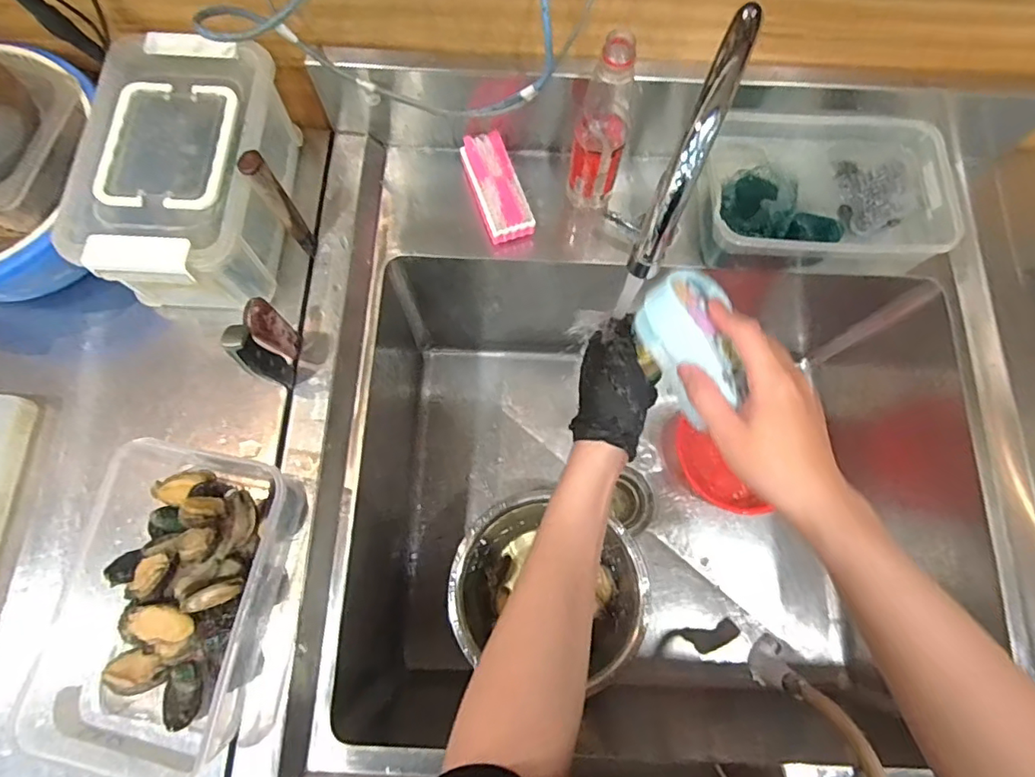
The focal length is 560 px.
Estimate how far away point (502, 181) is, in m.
0.638
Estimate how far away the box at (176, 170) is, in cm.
60.2
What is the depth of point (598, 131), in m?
0.549
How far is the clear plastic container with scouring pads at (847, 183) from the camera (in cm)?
63.7
